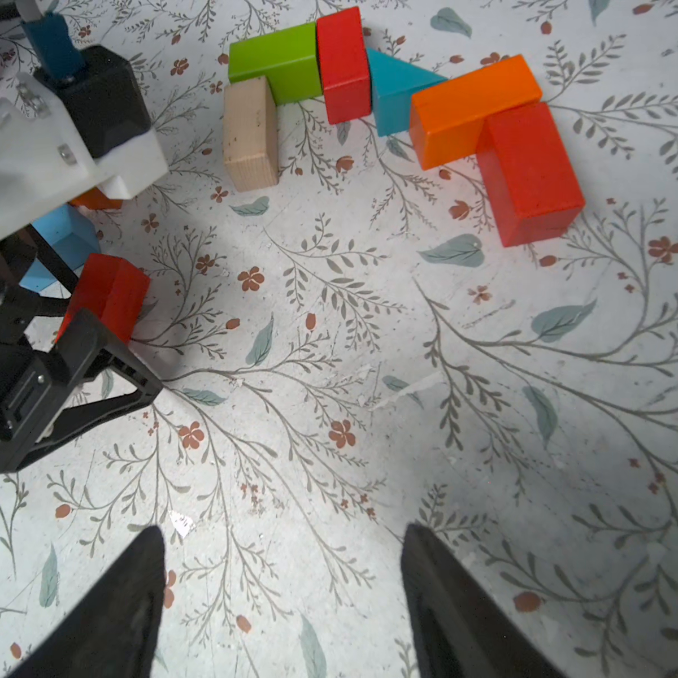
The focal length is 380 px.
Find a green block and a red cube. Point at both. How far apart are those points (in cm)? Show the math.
Green block: pixel (277, 55), depth ≈ 24.9 cm
Red cube: pixel (533, 189), depth ≈ 18.5 cm
Offset in the image plane ≈ 16.4 cm
Depth offset = 24.9 - 18.5 = 6.4 cm
Distance = sqrt(offset in the image plane^2 + depth offset^2) = sqrt(16.4^2 + 6.4^2) = 17.6 cm
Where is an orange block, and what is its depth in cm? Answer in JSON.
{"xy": [450, 109], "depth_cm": 20.7}
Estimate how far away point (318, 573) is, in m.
0.187
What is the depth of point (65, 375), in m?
0.159
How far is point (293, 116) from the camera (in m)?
0.270
